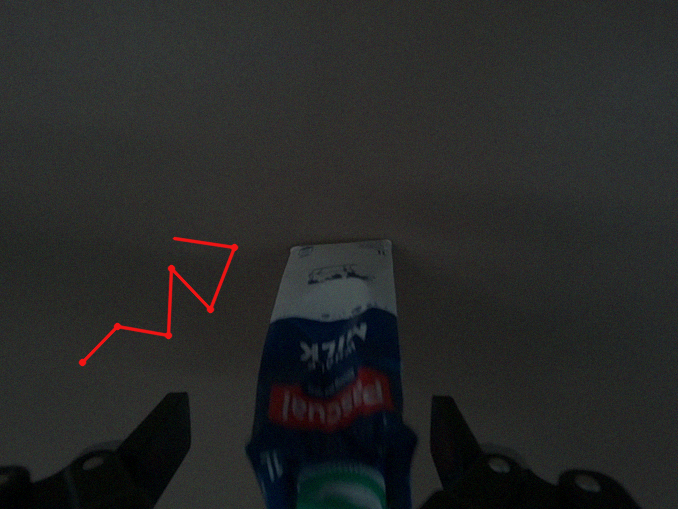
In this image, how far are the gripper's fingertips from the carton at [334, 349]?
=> Roughly 0.9in
